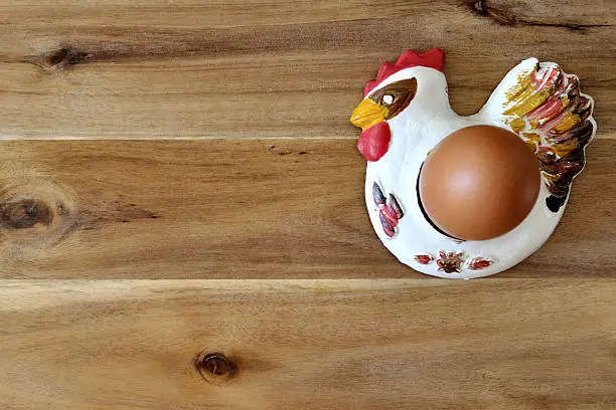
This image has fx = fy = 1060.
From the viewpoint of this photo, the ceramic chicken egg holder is 0.42m away.
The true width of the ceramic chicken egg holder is 0.09m.
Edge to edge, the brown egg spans 0.04m.
